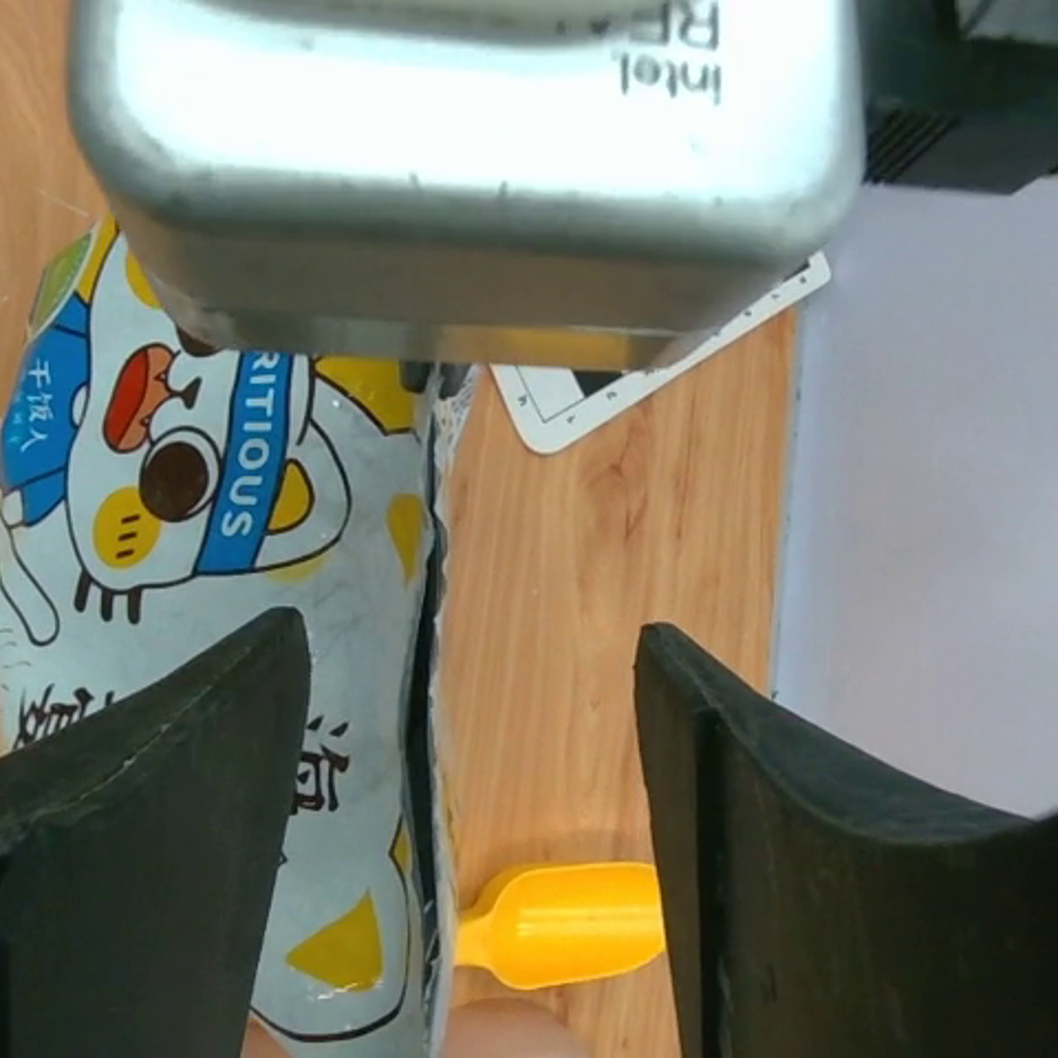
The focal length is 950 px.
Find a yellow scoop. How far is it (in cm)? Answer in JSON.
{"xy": [565, 924], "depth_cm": 48.6}
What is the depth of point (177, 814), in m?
0.09
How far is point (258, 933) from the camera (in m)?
0.12
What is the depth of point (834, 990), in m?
0.06
